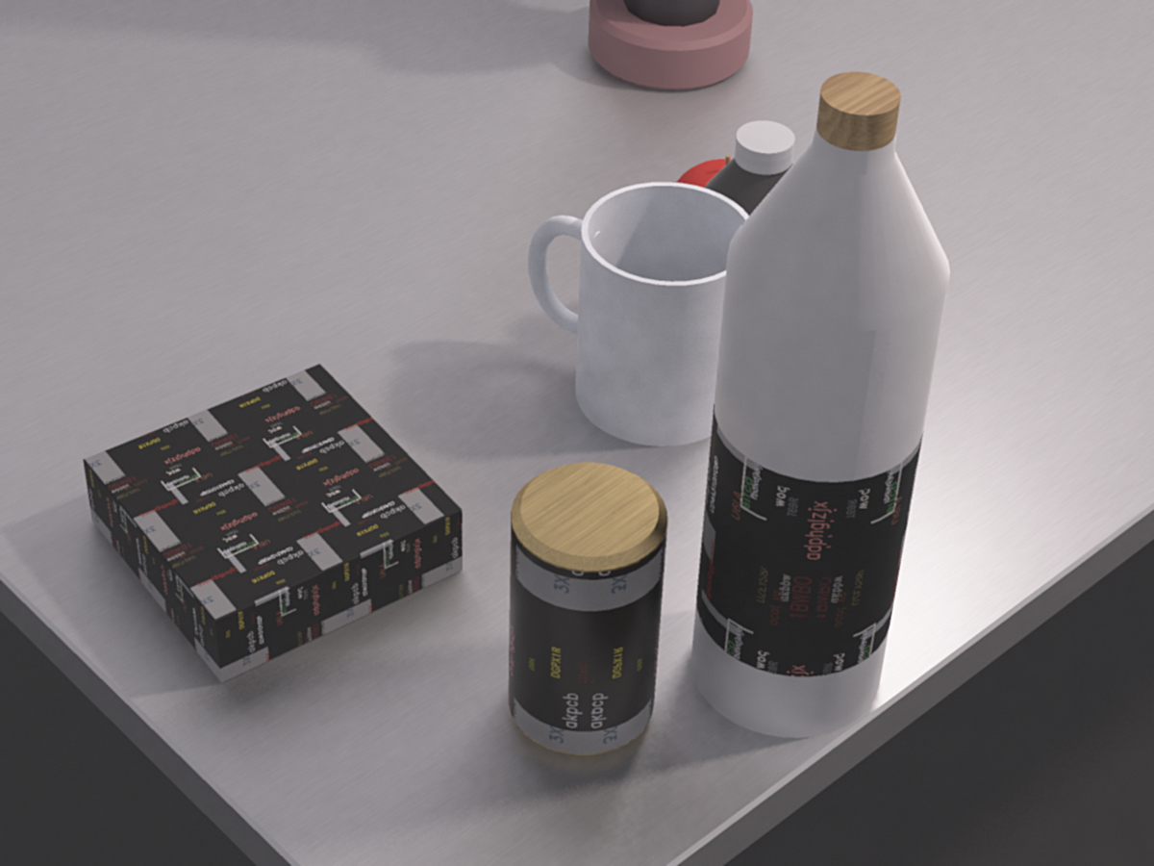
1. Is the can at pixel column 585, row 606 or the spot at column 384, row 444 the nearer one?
The can at pixel column 585, row 606.
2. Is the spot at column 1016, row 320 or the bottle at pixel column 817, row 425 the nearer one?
The bottle at pixel column 817, row 425.
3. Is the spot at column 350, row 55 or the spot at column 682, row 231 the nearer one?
The spot at column 682, row 231.
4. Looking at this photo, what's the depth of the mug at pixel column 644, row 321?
111.0 centimeters.
